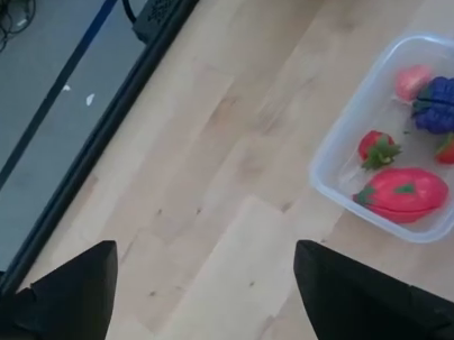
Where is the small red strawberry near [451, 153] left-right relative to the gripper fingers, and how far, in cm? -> Right: 23.5 cm.
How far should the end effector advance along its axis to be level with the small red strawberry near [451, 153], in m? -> 0.220 m.
